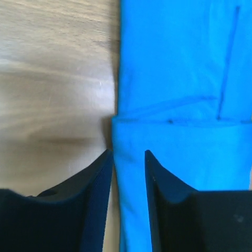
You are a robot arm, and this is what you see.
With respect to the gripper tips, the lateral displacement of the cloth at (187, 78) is 0.058 meters to the right.
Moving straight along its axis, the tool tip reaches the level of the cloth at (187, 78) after 0.088 meters.
